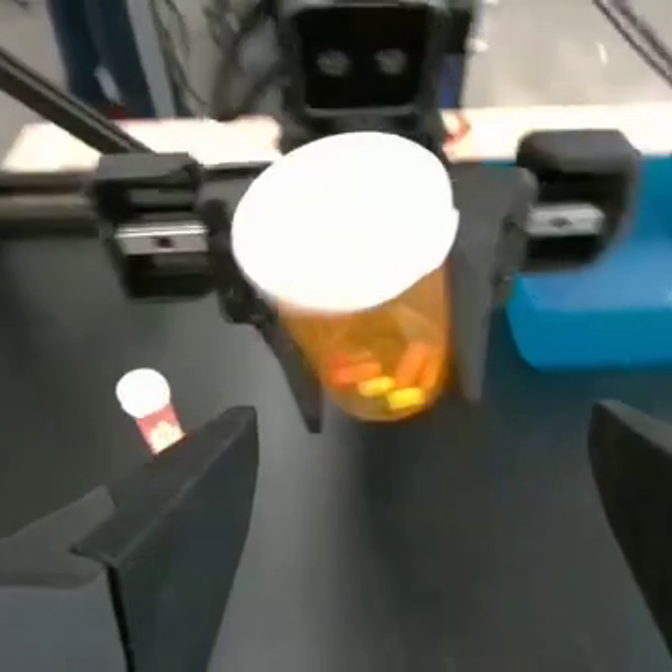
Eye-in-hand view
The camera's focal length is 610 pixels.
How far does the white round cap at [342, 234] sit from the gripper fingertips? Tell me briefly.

The distance from the fingertips to the white round cap at [342, 234] is 45mm.

